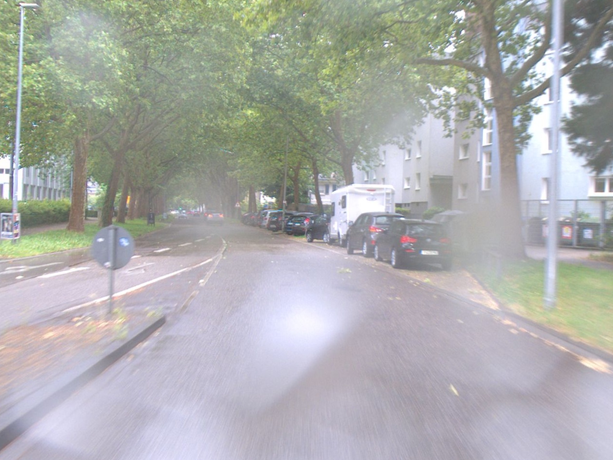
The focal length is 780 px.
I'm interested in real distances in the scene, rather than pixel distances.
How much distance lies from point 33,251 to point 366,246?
1137cm

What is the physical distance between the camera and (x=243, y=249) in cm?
2977

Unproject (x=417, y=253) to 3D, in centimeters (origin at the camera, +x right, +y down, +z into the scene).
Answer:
(322, 65, 2253)

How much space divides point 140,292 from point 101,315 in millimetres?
3784

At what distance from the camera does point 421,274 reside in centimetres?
1949

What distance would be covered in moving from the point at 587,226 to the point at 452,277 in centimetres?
2087

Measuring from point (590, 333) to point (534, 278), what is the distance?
7.19 meters

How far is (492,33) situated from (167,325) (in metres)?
14.0

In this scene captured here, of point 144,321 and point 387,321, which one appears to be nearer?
point 144,321

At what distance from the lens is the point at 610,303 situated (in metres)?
11.9

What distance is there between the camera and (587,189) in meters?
41.7

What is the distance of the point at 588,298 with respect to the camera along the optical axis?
12.5 meters

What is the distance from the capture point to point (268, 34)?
21.0 metres

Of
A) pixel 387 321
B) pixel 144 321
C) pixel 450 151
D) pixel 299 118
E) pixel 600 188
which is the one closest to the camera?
pixel 144 321

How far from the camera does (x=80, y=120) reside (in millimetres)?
33872

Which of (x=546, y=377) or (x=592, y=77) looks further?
(x=592, y=77)

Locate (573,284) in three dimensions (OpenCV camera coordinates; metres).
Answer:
(5.23, 1.02, 15.06)

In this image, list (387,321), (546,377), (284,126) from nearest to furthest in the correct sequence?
(546,377) < (387,321) < (284,126)

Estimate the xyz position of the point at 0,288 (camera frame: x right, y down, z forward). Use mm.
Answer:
(-5686, 1027, 15011)

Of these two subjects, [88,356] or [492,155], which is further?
[492,155]

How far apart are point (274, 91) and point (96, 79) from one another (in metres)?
13.0

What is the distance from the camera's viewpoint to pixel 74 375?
6890mm

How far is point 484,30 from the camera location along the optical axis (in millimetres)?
22881
